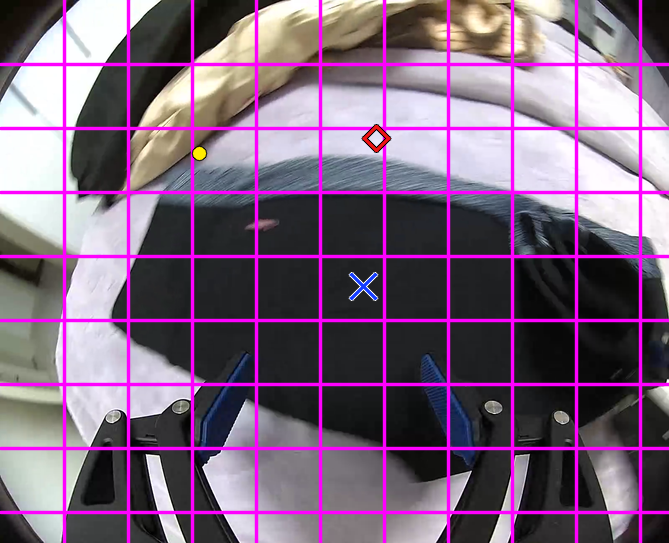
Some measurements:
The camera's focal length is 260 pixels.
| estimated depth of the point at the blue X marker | 7 inches |
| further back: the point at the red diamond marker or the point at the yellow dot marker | the point at the yellow dot marker |
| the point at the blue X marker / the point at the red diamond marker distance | 6 inches |
